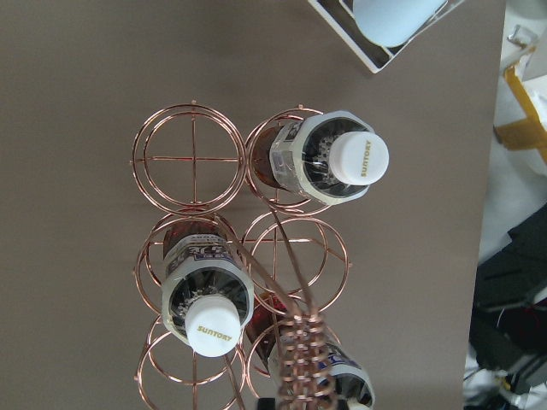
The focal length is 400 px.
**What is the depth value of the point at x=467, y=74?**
47.0 cm

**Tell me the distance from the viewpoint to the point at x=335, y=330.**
47.0 cm

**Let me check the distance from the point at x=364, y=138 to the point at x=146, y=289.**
30.7 cm

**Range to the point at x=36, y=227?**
41.6 cm

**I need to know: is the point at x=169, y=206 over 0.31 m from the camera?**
Yes

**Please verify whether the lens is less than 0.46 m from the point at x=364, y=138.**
Yes

